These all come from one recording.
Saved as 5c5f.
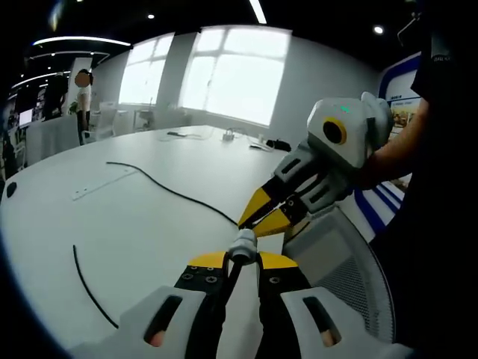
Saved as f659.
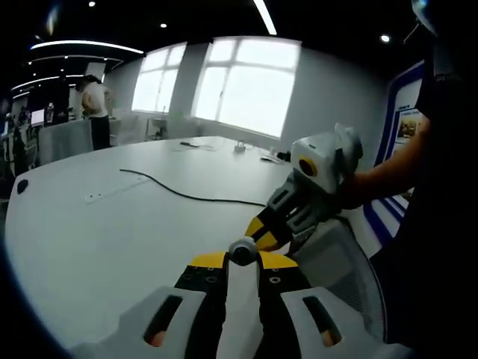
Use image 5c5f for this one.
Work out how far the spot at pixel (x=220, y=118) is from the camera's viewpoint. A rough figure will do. 8 ft from the camera.
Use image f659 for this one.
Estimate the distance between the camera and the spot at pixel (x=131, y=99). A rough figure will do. 11 ft from the camera.
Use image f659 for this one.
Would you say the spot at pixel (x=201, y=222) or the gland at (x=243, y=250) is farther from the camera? The spot at pixel (x=201, y=222) is the farther one.
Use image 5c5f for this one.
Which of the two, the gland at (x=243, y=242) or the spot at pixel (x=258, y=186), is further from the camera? The spot at pixel (x=258, y=186) is deeper.
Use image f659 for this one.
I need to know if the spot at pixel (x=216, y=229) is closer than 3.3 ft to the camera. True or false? True.
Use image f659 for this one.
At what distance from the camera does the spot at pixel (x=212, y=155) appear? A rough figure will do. It's about 4 ft away.
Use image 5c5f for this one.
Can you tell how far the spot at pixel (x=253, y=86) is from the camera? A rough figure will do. The spot at pixel (x=253, y=86) sits about 7 ft away.
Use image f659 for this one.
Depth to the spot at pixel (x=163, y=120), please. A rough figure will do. Maybe 9 ft.
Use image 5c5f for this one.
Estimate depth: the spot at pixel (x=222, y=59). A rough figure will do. Estimated at 7 ft.
